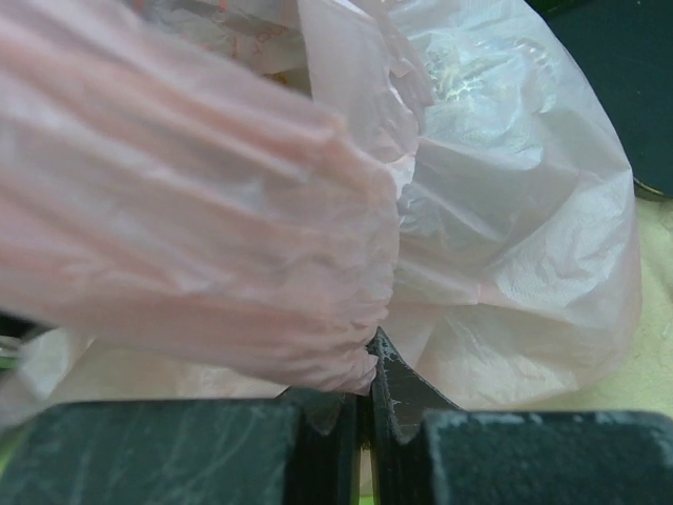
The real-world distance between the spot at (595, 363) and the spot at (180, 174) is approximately 203 mm.
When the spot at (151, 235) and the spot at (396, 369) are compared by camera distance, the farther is the spot at (396, 369).
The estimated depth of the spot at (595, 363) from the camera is 200 mm.
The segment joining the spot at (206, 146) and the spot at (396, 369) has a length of 61 mm.
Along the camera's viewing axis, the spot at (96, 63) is 67 mm out.
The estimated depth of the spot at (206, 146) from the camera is 73 mm.
